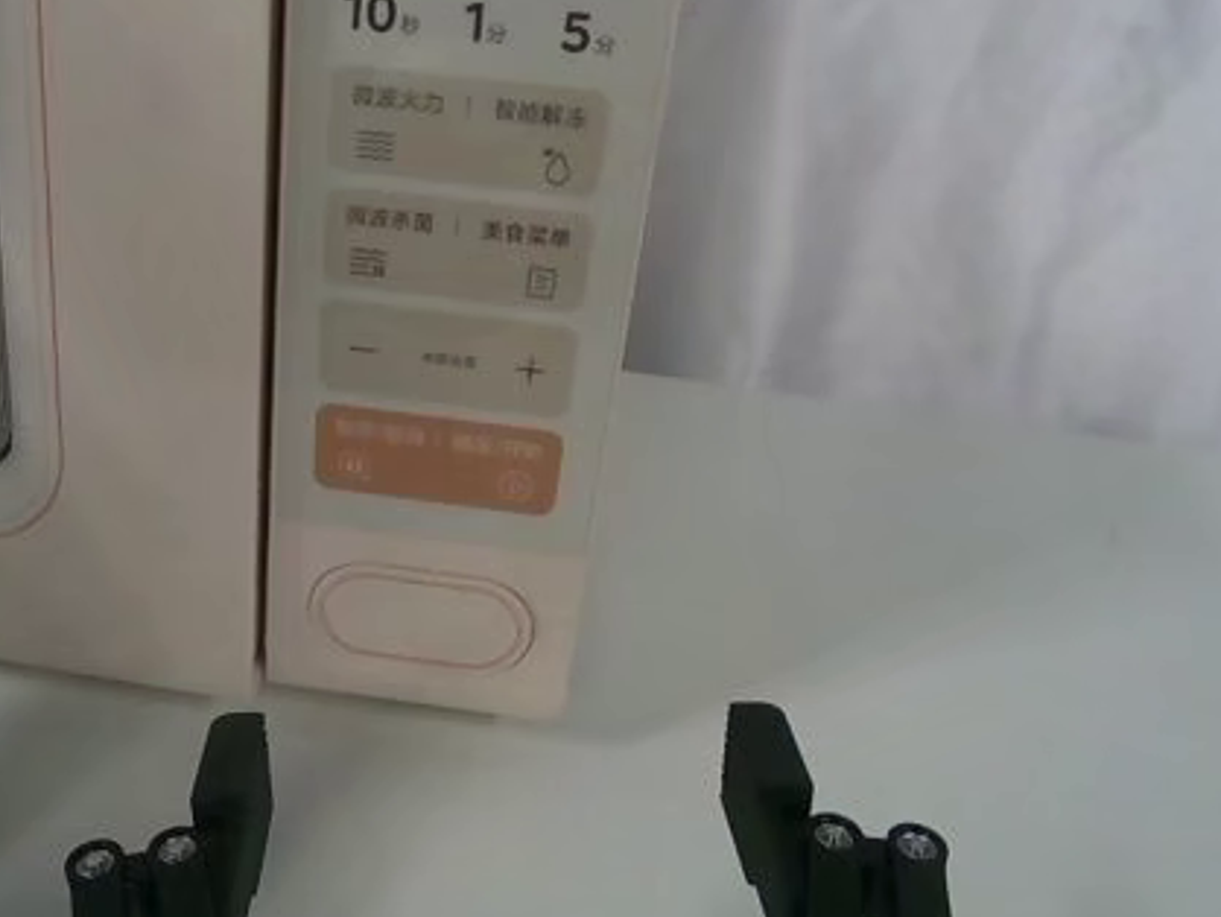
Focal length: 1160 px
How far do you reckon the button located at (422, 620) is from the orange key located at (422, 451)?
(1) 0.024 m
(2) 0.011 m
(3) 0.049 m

(3)

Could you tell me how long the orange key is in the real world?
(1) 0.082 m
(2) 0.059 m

(2)

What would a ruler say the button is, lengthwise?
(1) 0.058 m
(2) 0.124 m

(1)

